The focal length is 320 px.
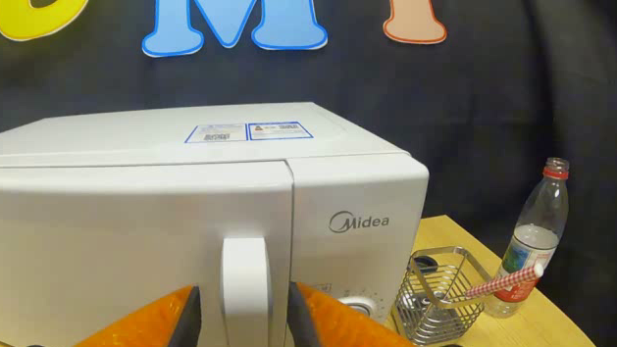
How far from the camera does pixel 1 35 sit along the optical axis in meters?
0.37

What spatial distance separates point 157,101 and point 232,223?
487 mm

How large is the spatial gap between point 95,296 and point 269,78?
1.655ft

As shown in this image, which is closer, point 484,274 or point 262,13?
point 484,274

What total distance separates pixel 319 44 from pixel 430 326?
1.750ft

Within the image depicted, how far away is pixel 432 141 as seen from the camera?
624 millimetres

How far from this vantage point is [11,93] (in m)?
0.42

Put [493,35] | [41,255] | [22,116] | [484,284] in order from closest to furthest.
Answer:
[41,255] → [484,284] → [22,116] → [493,35]

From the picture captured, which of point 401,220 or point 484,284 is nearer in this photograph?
point 401,220

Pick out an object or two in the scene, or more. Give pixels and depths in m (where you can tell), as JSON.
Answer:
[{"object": "bottle", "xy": [533, 236]}, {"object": "wire basket", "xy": [439, 295]}, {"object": "closed microwave", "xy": [121, 236], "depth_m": 0.130}]

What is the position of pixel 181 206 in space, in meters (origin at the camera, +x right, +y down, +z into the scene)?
(-0.054, 0.017, 0.130)

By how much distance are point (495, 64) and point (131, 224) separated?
2.448ft

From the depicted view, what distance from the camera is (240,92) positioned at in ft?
1.81

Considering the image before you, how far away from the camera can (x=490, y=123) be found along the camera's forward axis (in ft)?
2.05

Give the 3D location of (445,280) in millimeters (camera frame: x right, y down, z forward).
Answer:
(161, 138, 325)

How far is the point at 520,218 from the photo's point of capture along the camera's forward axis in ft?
0.96

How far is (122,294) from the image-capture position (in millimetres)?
141

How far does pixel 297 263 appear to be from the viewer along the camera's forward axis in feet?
0.50
